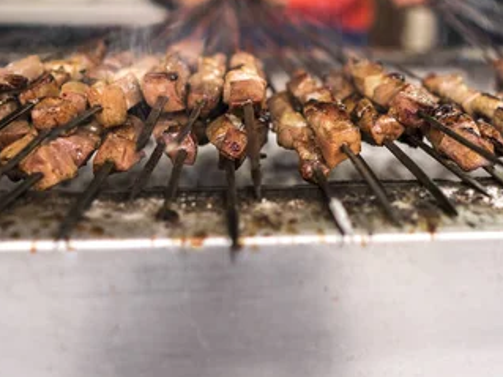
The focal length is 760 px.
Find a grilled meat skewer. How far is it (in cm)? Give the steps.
Location: (417, 111)
Endpoints: (347, 63), (488, 161)
Size in the image = √((488 − 347)² + (161 − 63)²) = 172 px
Actual size ≈ 12.5 cm
Distance from the camera = focal length × actual size ÷ size in the image = 760 × 12.5 ÷ 172 = 55.2 cm
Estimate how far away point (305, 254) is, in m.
0.411
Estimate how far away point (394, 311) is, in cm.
42.5
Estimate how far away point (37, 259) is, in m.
0.402
